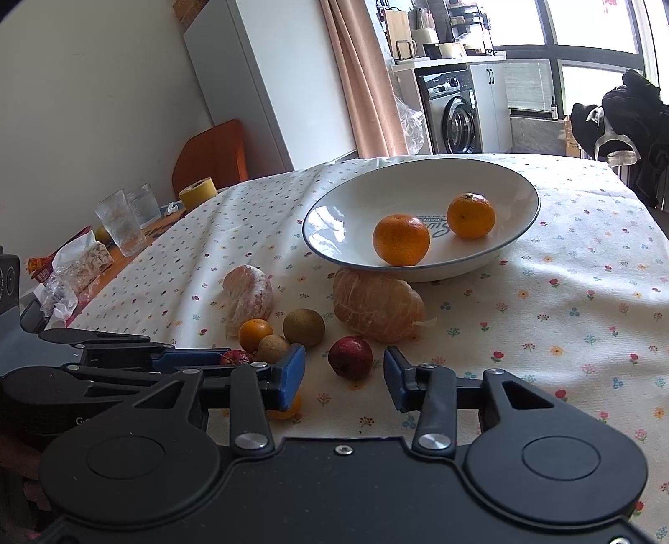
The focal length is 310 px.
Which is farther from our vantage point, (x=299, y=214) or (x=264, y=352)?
(x=299, y=214)

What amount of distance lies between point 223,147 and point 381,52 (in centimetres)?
77.3

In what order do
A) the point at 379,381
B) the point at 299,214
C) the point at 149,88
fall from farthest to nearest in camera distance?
the point at 149,88
the point at 299,214
the point at 379,381

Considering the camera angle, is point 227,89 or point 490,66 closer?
point 227,89

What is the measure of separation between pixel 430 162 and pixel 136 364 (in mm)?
341

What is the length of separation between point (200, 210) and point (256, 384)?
0.55 metres

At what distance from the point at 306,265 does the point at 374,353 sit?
0.424 feet

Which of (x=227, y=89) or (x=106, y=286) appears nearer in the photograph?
(x=106, y=286)

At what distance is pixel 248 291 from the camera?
0.25 metres

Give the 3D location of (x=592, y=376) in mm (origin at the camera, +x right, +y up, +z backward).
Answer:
(135, -54, -122)

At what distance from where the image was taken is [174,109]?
1.15m

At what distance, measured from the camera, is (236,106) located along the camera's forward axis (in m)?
1.07

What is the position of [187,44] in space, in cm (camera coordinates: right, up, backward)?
(-74.1, 109.6, -103.3)

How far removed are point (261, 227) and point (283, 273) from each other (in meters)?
0.14

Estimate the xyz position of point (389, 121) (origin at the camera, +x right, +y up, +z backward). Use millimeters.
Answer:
(200, 673, -1228)

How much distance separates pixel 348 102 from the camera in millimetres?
1138

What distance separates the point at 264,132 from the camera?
1053 mm

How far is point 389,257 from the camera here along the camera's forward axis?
0.23 m

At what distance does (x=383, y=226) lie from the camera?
0.23 metres

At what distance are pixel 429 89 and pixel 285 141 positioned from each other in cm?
94.0

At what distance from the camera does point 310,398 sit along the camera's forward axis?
0.17 meters

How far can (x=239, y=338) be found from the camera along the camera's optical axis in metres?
0.21

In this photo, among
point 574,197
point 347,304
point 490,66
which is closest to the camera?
point 347,304
